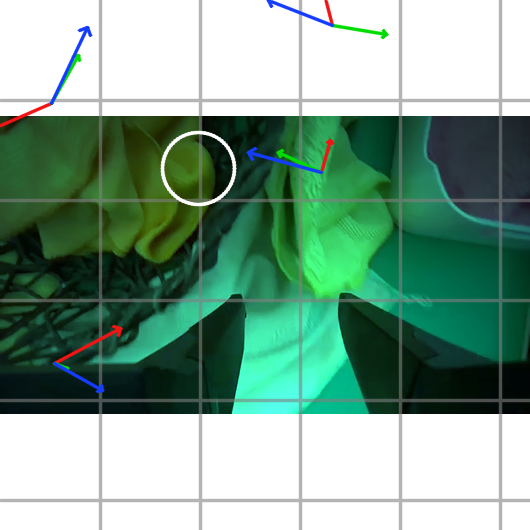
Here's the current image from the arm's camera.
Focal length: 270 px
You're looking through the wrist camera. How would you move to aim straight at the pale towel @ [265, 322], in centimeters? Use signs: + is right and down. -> -1.0, 3.4
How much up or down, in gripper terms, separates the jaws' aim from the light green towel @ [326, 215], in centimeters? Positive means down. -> -2.5
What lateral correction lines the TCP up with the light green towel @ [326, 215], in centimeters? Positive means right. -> 2.9
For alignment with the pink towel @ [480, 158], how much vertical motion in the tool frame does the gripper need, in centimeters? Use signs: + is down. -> -5.9
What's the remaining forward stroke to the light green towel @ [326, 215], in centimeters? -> 7.4
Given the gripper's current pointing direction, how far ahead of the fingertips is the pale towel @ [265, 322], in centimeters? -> 4.3
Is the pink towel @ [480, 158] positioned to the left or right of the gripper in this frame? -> right
